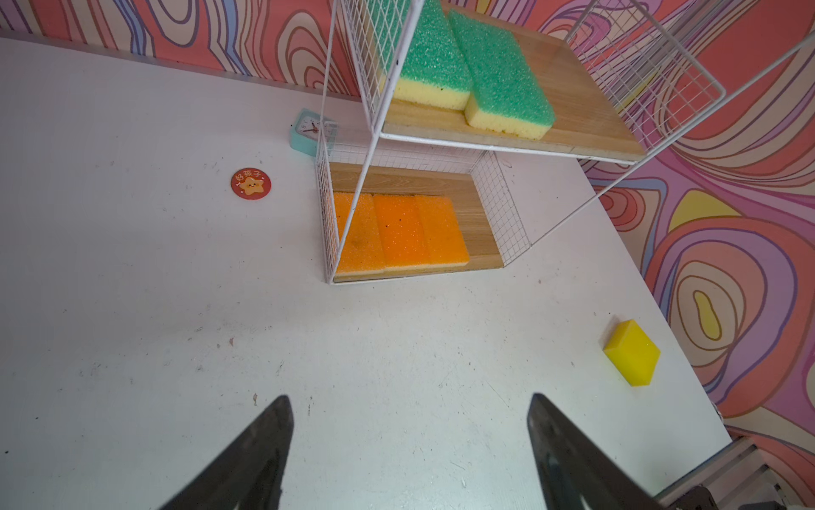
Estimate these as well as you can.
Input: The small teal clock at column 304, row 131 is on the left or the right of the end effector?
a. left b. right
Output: a. left
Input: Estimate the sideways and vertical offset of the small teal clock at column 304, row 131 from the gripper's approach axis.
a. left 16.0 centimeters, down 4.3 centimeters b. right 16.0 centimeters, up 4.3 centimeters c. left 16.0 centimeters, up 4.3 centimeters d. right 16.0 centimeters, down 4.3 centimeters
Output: c. left 16.0 centimeters, up 4.3 centimeters
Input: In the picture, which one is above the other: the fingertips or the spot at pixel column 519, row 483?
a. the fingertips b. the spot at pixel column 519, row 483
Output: a. the fingertips
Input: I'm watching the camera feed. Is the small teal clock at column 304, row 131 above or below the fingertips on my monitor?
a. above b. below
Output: a. above
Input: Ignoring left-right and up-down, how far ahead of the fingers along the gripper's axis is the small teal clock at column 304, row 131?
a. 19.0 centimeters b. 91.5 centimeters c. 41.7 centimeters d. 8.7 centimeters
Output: c. 41.7 centimeters
